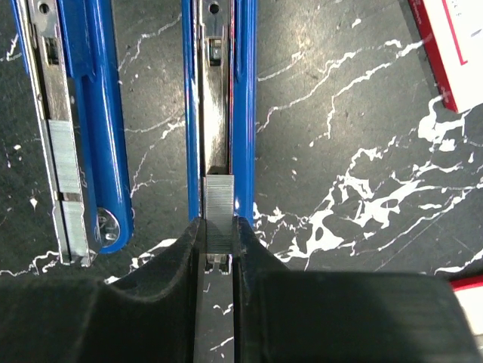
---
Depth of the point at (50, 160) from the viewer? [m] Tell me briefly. 0.149 m, roughly.
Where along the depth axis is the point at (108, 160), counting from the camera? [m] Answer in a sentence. It's roughly 0.169 m from the lens.
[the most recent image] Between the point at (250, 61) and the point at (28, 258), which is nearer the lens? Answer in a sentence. Pretty sure it's the point at (250, 61).
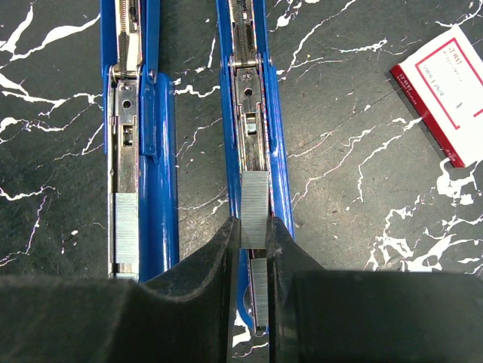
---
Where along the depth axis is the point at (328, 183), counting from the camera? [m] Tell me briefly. Close to 0.186 m.
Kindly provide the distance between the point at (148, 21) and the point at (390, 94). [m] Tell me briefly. Looks like 0.137 m.
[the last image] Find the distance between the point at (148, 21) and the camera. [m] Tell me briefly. Looks like 0.172 m.
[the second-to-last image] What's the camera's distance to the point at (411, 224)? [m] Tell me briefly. 0.189 m, roughly.
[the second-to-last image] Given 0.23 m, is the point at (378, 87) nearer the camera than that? yep
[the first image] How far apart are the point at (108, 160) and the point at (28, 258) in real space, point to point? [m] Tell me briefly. 0.104 m or so.
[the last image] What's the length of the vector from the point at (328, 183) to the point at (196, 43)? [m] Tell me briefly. Estimated: 0.111 m.
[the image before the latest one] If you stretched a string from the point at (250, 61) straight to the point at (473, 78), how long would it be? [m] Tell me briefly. About 0.099 m, straight-line.
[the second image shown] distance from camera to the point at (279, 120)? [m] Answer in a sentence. I'd say 0.173 m.
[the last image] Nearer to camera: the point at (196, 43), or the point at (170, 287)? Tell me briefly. The point at (170, 287), I think.
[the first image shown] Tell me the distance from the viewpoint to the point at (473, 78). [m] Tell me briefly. 0.145 m from the camera.
